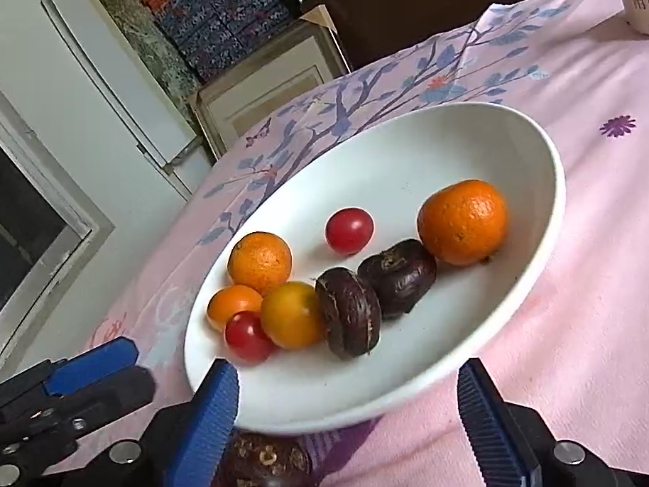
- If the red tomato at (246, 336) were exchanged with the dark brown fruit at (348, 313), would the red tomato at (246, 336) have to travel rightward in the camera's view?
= yes
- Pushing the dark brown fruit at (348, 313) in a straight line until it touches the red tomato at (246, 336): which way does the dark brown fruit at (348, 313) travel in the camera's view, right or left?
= left
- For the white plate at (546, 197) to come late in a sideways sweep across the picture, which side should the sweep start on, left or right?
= left
